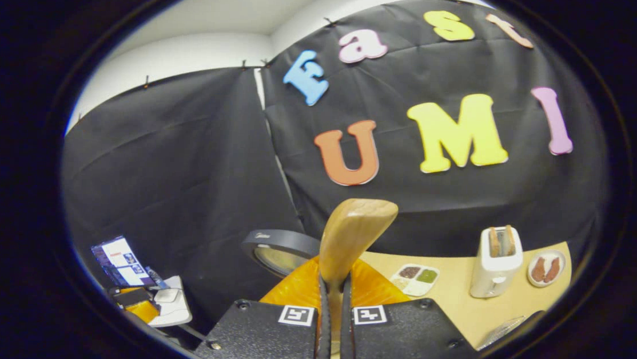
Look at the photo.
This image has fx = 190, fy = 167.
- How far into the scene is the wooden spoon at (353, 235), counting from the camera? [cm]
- about 8.6 cm
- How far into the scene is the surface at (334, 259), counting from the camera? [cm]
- about 9.1 cm
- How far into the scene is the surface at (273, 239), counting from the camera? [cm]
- about 30.8 cm
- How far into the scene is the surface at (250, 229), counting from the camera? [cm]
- about 104.2 cm
